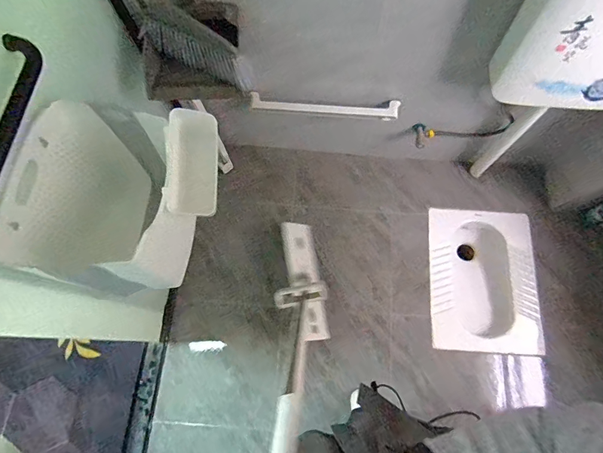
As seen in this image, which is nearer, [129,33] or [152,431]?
[129,33]

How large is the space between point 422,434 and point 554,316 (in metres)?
0.96

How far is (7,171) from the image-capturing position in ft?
2.19

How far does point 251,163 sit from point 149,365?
2.660 feet

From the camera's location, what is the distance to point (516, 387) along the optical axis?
1.24 metres

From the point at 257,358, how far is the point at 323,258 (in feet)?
1.39

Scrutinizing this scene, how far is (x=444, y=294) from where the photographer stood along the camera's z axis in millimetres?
1372

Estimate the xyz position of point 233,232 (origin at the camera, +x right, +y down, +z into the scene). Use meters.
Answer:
(-0.258, 0.021, 1.452)

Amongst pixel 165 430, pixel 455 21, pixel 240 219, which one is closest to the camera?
pixel 455 21

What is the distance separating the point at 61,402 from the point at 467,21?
1699 millimetres

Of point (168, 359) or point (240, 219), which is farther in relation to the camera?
point (240, 219)

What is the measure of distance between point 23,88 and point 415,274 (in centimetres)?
123.6

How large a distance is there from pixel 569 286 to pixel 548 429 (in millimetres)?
1401

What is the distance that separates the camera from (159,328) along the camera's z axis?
4.366 ft

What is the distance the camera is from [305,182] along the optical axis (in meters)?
1.49

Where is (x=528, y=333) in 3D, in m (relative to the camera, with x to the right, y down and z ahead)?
(0.847, 0.397, 1.329)

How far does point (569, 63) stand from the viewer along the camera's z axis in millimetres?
792

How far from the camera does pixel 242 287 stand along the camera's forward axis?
1402mm

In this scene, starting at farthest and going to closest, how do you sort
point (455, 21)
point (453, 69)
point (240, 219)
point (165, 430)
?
1. point (240, 219)
2. point (165, 430)
3. point (453, 69)
4. point (455, 21)

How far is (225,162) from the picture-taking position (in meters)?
1.50

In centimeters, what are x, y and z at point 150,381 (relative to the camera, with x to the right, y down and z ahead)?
(-50.0, 51.6, 129.4)

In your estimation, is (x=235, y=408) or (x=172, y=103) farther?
(x=235, y=408)

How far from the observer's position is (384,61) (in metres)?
1.05
